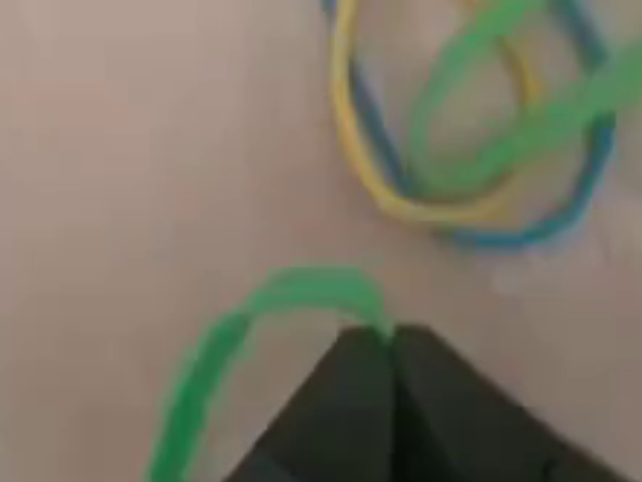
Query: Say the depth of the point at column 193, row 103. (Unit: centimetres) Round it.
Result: About 13 centimeters.
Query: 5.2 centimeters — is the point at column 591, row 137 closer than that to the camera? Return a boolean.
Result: False
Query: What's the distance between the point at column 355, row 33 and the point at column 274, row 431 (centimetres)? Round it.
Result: roughly 7 centimeters
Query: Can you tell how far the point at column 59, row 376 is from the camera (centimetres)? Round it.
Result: It's about 13 centimeters away.
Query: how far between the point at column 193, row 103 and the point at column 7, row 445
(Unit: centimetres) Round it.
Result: My estimate is 5 centimeters.
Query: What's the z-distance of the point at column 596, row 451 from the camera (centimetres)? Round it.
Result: I'd say 13 centimeters.
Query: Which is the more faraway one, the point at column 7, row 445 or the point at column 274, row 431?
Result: That's the point at column 7, row 445.
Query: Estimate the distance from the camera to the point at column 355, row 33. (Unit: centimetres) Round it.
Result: The camera is 13 centimeters from the point at column 355, row 33.
